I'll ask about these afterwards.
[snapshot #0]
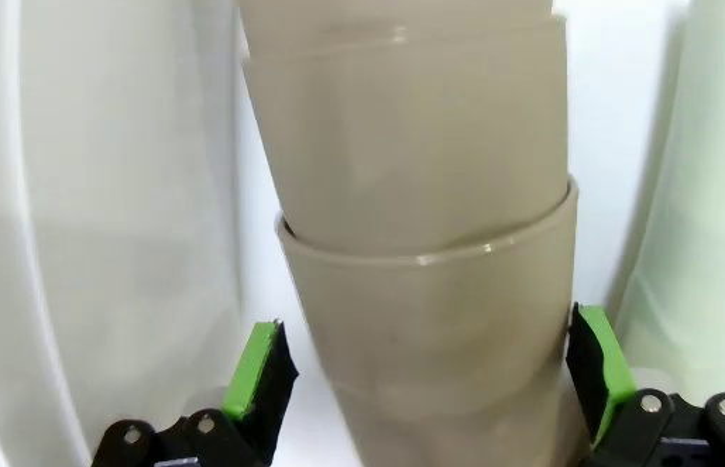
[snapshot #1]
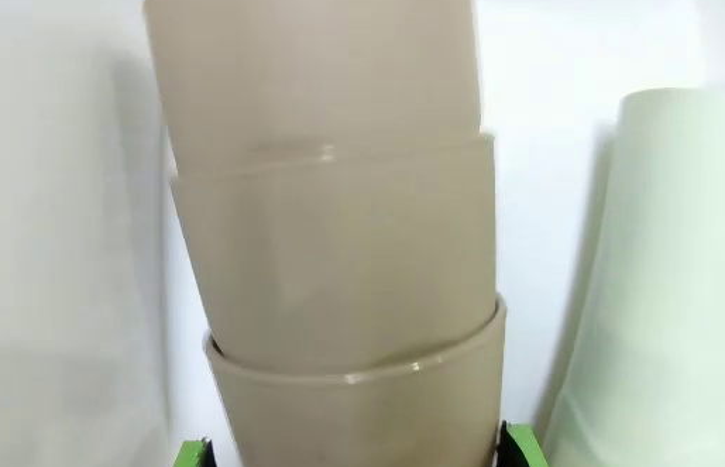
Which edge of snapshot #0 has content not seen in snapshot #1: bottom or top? bottom
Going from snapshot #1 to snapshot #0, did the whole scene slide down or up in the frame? up
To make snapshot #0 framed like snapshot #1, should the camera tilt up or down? up
